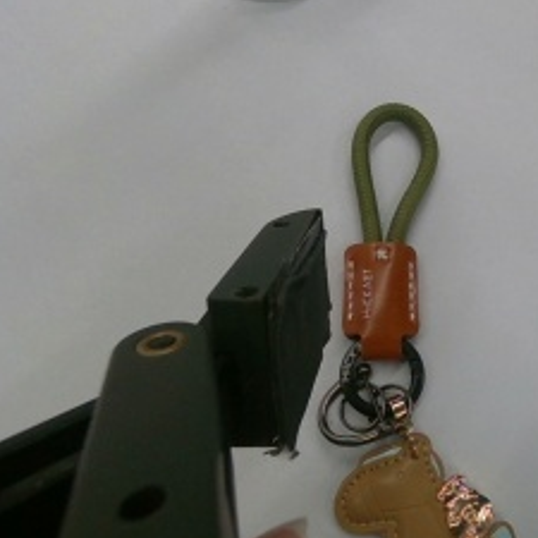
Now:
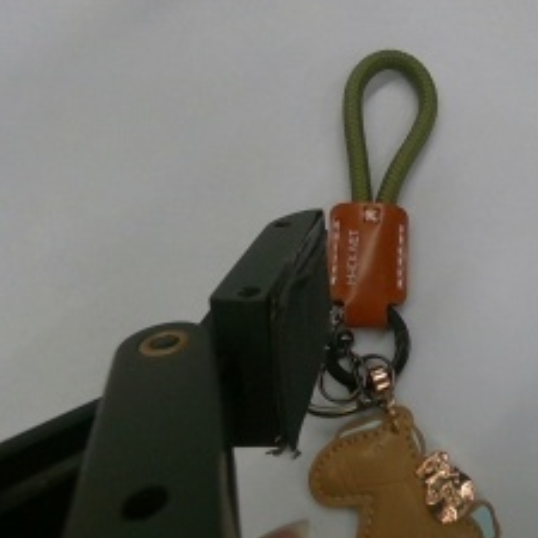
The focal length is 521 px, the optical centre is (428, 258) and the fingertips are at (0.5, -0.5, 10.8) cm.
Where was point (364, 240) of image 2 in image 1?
[377, 277]
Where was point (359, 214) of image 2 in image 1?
[372, 253]
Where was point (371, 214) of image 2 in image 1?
[382, 253]
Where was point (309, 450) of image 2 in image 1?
[334, 477]
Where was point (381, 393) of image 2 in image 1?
[399, 420]
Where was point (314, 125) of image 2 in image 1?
[326, 174]
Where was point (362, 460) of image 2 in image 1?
[384, 486]
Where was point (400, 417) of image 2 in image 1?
[419, 443]
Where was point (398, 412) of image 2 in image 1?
[416, 438]
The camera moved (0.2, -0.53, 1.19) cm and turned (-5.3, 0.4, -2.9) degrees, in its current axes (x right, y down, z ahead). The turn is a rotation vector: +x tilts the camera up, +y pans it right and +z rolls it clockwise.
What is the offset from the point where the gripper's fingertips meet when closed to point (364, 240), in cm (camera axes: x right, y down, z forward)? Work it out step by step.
In image 1: (377, 277)
Lens distortion: small
With the camera's turn undone = (377, 277) rotated by (5.3, -0.4, 2.9) degrees = (374, 226)
Disparity in y = 226 − 240 = -14 px
Pixels from centre = 226 − 258 = -32 px
Depth = (focal length × move down − pixels from centre × move ahead) / disparity = (521 × (-0.53) − (-32) × 1.19) / (-14) = (-276.13 − (-38.08)) / (-14) = -238.05 / (-14) = 17.0 cm
Right of the camera = (x − centre x) × depth / focal length = (364 − 428) × 17.0 / 521 = -2.1 cm
Down from the camera = (y − centre y) × depth / focal length = (240 − 258) × 17.0 / 521 = -0.6 cm
From the fingertips = (right, down, depth) − fingertips = (-2.1, -0.6, 17.0) − (0.5, -0.5, 10.8) = (-2.6, -0.1, 6.2) cm
Between the fingers? no
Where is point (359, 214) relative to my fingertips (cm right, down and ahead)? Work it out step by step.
In image 1: (372, 253)
Lens distortion: small
With the camera's turn undone = (372, 253) rotated by (5.3, -0.4, 2.9) degrees = (370, 202)
Disparity in y = 202 − 214 = -12 px
Pixels from centre = 202 − 258 = -56 px
Depth = (focal length × move down − pixels from centre × move ahead) / disparity = (521 × (-0.53) − (-56) × 1.19) / (-12) = (-276.13 − (-66.64)) / (-12) = -209.49 / (-12) = 17.5 cm
Right of the camera = (x − centre x) × depth / focal length = (359 − 428) × 17.5 / 521 = -2.3 cm
Down from the camera = (y − centre y) × depth / focal length = (214 − 258) × 17.5 / 521 = -1.5 cm
From the fingertips = (right, down, depth) − fingertips = (-2.3, -1.5, 17.5) − (0.5, -0.5, 10.8) = (-2.8, -1.0, 6.7) cm
Between the fingers? no
